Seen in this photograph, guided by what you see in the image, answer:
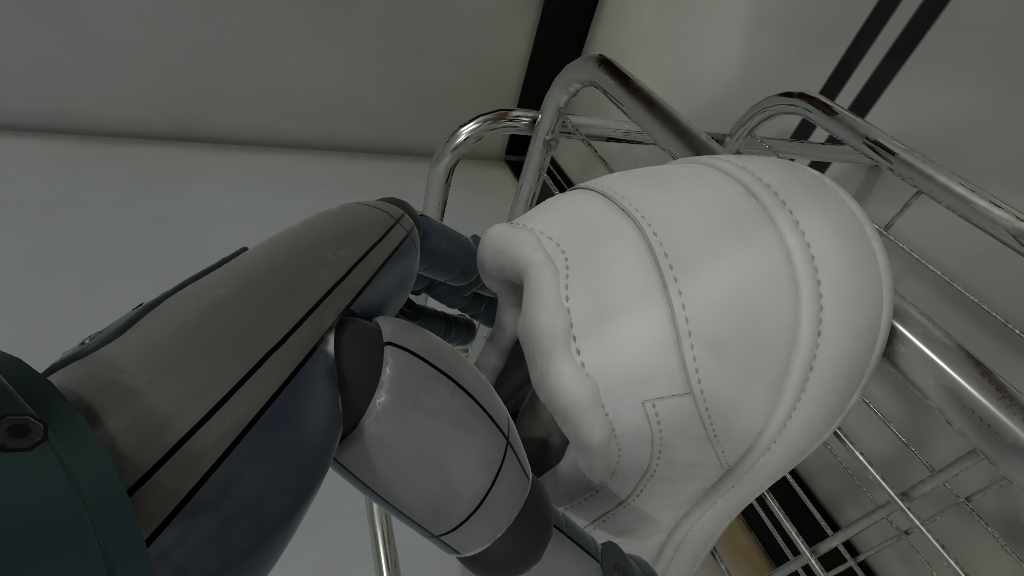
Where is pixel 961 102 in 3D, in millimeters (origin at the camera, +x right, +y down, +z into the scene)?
(377, -155, 413)

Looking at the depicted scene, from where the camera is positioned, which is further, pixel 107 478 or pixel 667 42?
pixel 667 42

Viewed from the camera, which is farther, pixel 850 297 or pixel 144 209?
pixel 144 209

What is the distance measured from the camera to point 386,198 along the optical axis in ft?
0.433

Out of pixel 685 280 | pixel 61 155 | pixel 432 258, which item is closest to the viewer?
pixel 685 280

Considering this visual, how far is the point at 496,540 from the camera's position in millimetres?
93

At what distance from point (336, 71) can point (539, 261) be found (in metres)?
0.832

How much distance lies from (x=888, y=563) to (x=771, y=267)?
1.820ft

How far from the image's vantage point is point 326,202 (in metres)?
0.773

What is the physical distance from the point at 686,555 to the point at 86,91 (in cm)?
94.9

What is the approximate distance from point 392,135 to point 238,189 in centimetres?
29.1

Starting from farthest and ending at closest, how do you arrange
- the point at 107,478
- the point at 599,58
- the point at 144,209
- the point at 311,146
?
the point at 311,146 > the point at 144,209 > the point at 599,58 > the point at 107,478

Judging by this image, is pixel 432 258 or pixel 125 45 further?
pixel 125 45

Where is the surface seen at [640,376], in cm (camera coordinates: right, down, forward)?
(2.8, 1.9, 10.8)

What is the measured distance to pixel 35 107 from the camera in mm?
709

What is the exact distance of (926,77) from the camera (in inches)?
17.11

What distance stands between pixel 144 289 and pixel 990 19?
845 millimetres

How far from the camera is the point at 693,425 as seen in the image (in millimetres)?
116

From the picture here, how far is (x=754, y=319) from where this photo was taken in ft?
0.359

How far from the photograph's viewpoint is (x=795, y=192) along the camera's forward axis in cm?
12.2

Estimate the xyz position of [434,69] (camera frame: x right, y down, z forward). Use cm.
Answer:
(-13.5, -38.2, 86.1)

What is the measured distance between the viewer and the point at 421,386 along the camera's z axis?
8.2 centimetres

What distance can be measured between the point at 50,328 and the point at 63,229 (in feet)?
0.567
